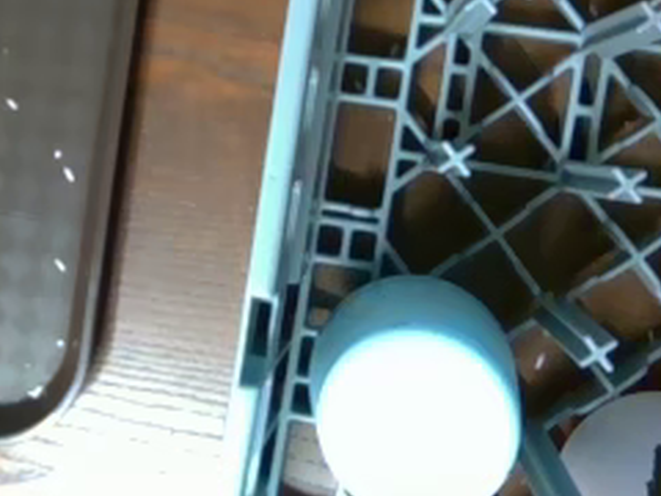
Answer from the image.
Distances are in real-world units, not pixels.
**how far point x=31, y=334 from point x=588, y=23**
27.2 cm

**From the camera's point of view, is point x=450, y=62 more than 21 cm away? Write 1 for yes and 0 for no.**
1

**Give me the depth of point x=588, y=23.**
36.1 cm

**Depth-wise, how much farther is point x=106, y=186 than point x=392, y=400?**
12.4 cm

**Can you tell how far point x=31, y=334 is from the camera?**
39.8 cm

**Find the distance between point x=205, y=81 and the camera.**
38.4 cm

